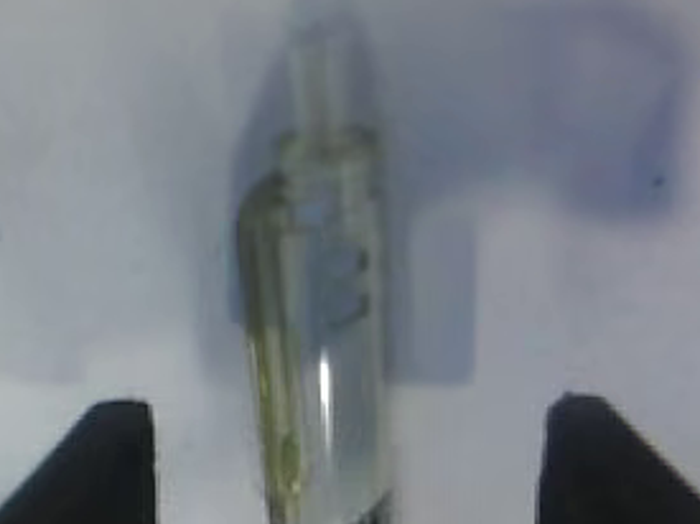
Input: How far does point (31, 87) lie from the point of view of this shot?
Options: 18.7 centimetres | 13.0 centimetres | 26.9 centimetres
Output: 13.0 centimetres
Input: Tell me how far into the scene point (413, 39) sits, measured from the camera.
Options: 12.8 centimetres | 7.0 centimetres | 23.4 centimetres | 3.8 centimetres
Output: 12.8 centimetres
Input: the depth at point (530, 451)?
Options: 97.1 centimetres | 27.6 centimetres | 51.8 centimetres | 14.7 centimetres
Output: 14.7 centimetres
Input: Tell me the distance between the camera and point (151, 329).
Options: 36.5 centimetres | 58.7 centimetres | 14.1 centimetres | 22.7 centimetres
Output: 14.1 centimetres
Input: Tell me the distance between point (161, 405) and point (546, 298).
Options: 8.6 centimetres | 4.5 centimetres | 2.4 centimetres
Output: 4.5 centimetres
Input: What is the Euclidean distance between point (151, 329) and point (31, 87)?
Options: 6.2 centimetres | 12.6 centimetres | 1.5 centimetres | 3.0 centimetres
Output: 3.0 centimetres
